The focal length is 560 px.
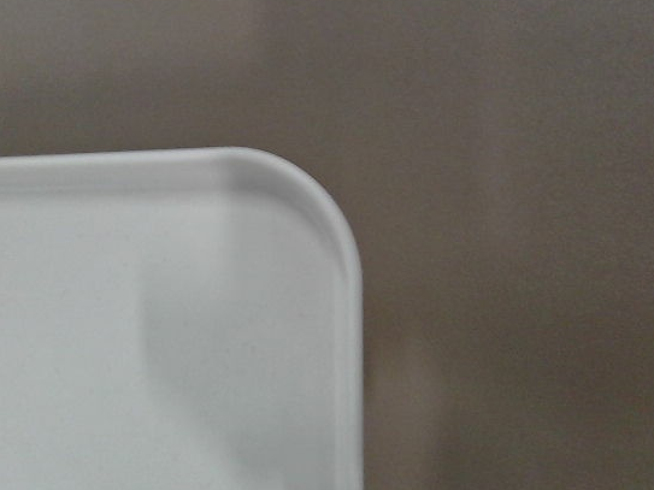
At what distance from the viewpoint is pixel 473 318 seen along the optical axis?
20.6cm

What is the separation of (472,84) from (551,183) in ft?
0.14

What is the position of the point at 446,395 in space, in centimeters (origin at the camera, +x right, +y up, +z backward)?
(4.5, -5.7, -21.2)

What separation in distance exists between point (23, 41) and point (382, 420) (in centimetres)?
24.7

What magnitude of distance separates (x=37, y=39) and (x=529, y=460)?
0.29m

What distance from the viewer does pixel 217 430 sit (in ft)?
0.67

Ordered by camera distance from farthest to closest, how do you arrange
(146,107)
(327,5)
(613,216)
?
(146,107) → (327,5) → (613,216)

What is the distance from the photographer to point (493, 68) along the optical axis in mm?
197

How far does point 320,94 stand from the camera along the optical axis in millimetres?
220

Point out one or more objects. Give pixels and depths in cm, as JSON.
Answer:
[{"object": "tray", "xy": [137, 369], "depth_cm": 20.3}]

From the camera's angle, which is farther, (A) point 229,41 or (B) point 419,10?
(A) point 229,41

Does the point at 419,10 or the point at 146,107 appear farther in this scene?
the point at 146,107

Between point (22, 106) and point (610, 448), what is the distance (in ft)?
0.98

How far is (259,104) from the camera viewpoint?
0.23 m

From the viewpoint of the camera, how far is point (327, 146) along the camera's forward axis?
0.22 m

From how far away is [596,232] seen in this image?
18.9cm

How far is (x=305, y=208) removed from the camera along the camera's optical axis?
217 mm

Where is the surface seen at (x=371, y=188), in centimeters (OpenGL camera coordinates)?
(1.7, 2.2, -21.5)
